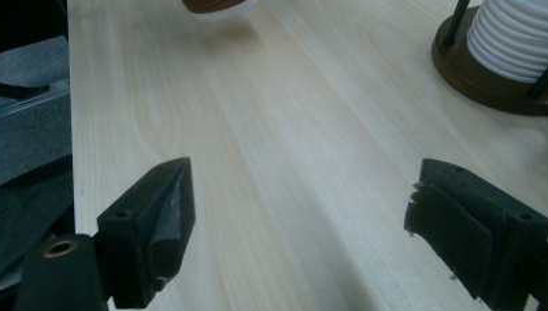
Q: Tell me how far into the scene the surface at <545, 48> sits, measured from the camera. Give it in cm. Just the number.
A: 16.5
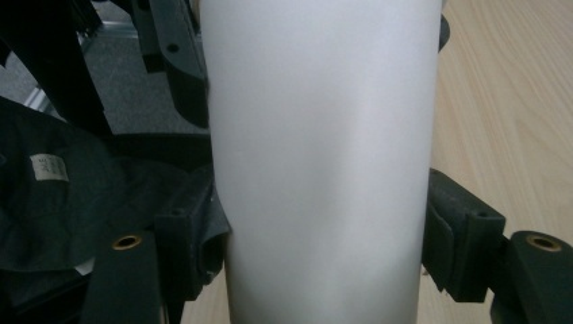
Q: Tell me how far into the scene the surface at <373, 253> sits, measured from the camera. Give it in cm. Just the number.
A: 6.6
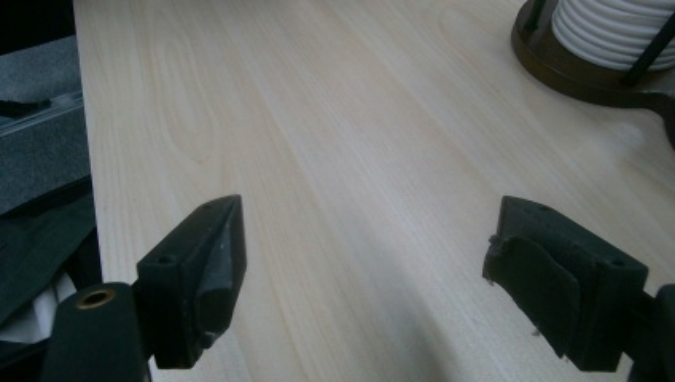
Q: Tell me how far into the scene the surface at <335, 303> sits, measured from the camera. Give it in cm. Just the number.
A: 14.9
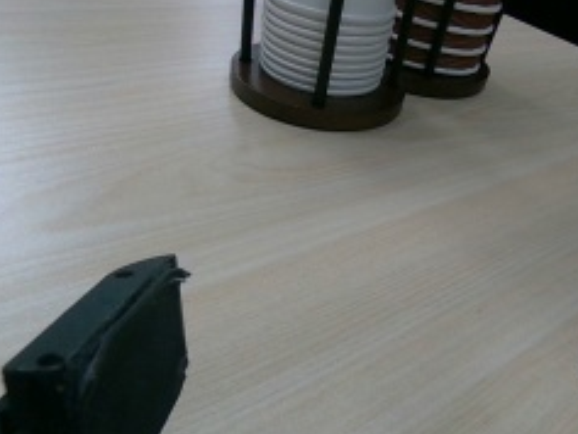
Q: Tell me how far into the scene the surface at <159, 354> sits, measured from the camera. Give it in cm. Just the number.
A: 8.6
